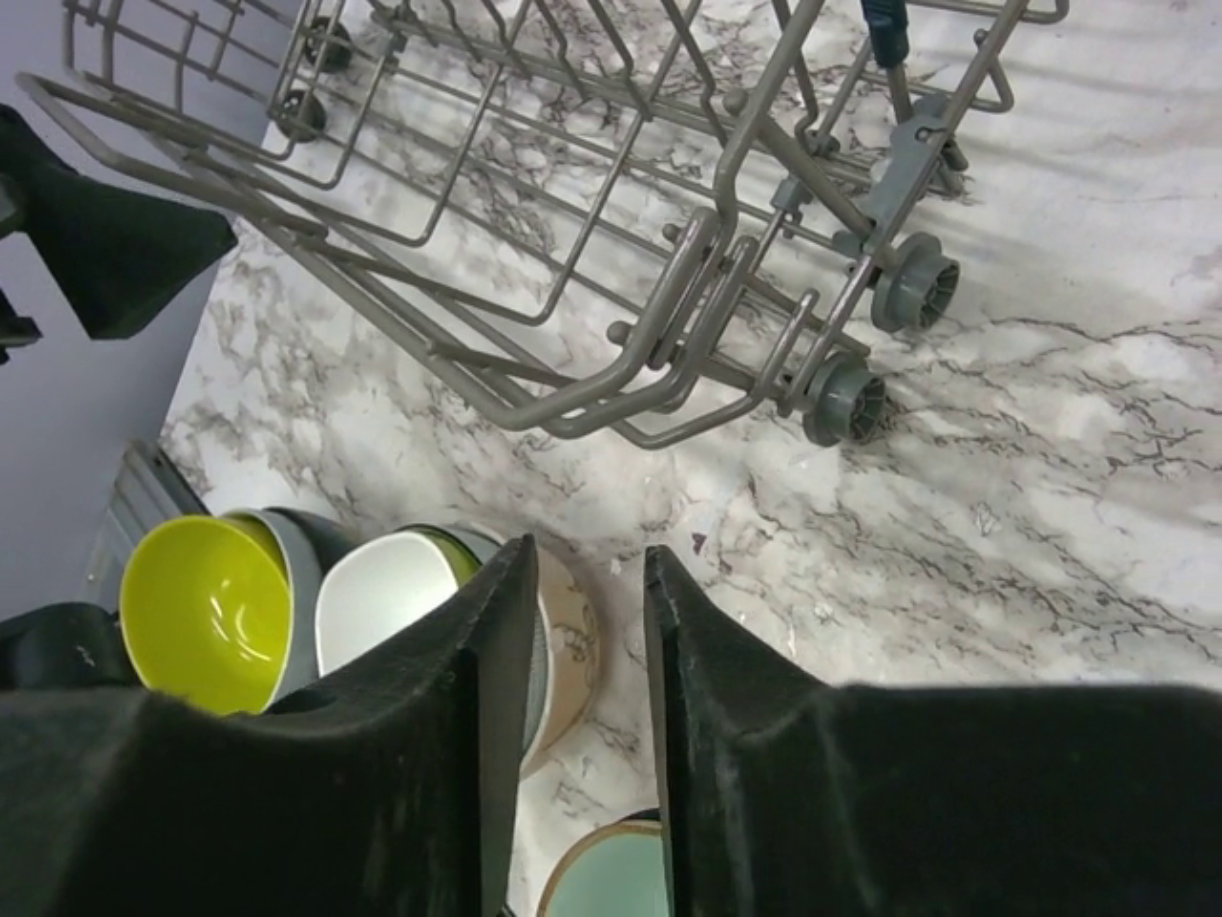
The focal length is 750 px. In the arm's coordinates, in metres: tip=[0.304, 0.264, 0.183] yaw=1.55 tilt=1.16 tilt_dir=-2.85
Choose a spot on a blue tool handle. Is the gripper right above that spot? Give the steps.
Blue tool handle: at (892, 29)
Spot straight below the gripper: (867, 581)
Gap right in the image ≈ 0.056 m
Gap up in the image ≈ 0.129 m
Image right, in the arm's axes = (cos(yaw), sin(yaw)) = (cos(1.55), sin(1.55)) = (0.021, 1.000)
Image up, in the arm's axes = (-sin(yaw), cos(yaw)) = (-1.000, 0.021)
Move = gap right * image right + gap up * image up = 0.056 * (0.021, 1.000) + 0.129 * (-1.000, 0.021) = (-0.128, 0.059) m
Goal = tip + move = (0.304, 0.264) + (-0.128, 0.059) = (0.176, 0.323) m
Distance to move = sqrt((-0.128)^2 + 0.059^2) = 0.141 m
Lined up (within 0.02 m)? 0.141 >= 0.02, so no
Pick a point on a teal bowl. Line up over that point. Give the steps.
Teal bowl: at (613, 874)
Spot straight below the gripper: (867, 581)
Gap right in the image ≈ -0.058 m
Gap up in the image ≈ -0.090 m
Image right, in the arm's axes = (cos(yaw), sin(yaw)) = (cos(1.55), sin(1.55)) = (0.021, 1.000)
Image up, in the arm's axes = (-sin(yaw), cos(yaw)) = (-1.000, 0.021)
Move = gap right * image right + gap up * image up = -0.058 * (0.021, 1.000) + (-0.090) * (-1.000, 0.021) = (0.089, -0.060) m
Goal = tip + move = (0.304, 0.264) + (0.089, -0.060) = (0.393, 0.204) m
Distance to move = sqrt(0.089^2 + (-0.060)^2) = 0.107 m
Lined up to begin with (within 0.02 m)? 0.107 >= 0.02, so no
